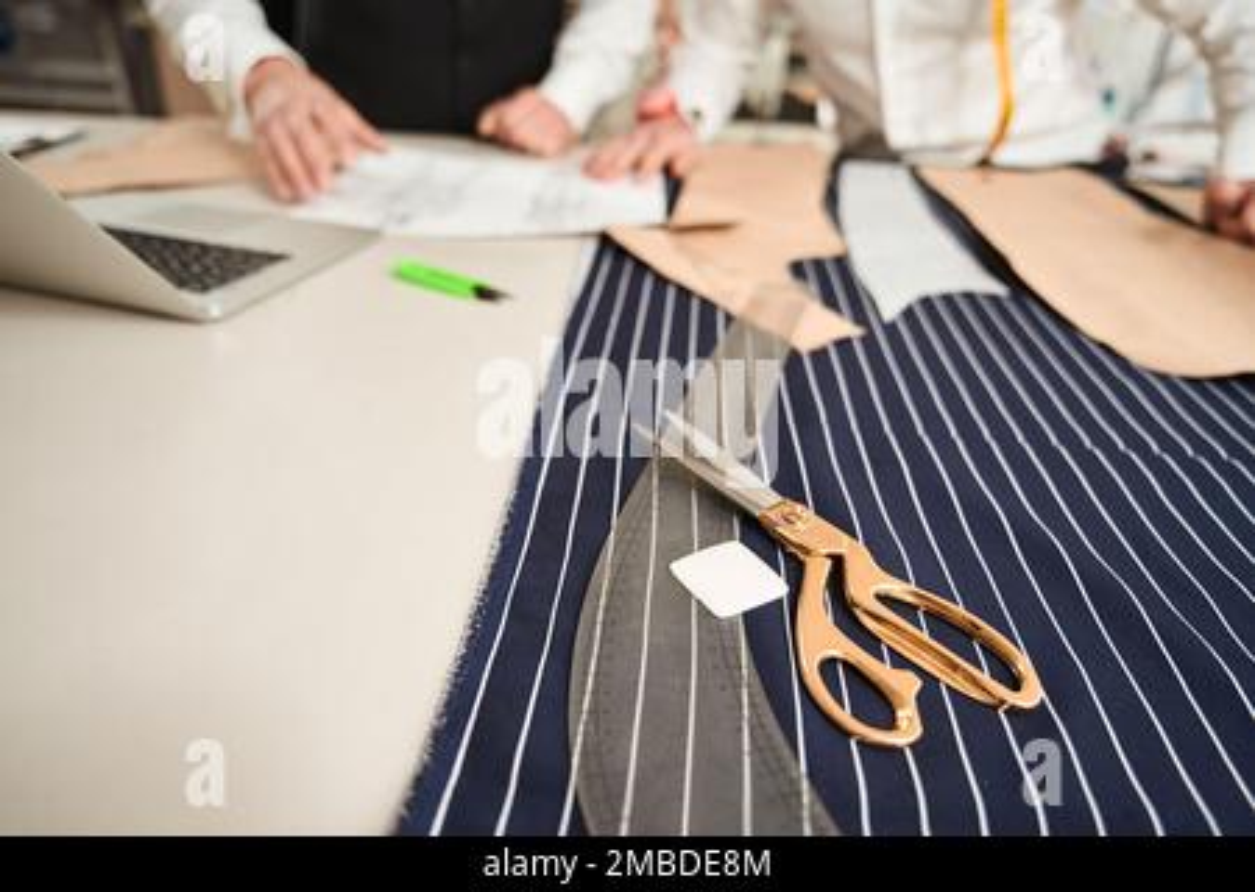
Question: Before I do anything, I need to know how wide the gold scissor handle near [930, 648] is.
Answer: Best guess: 1.4 in.

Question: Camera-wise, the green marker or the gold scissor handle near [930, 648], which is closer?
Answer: Looks like the gold scissor handle.

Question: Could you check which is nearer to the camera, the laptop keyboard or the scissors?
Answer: The scissors is the nearer one.

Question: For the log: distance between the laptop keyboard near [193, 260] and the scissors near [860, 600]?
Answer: ~26.8 in

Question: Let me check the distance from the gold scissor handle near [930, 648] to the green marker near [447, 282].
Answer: Approximately 22.0 in.

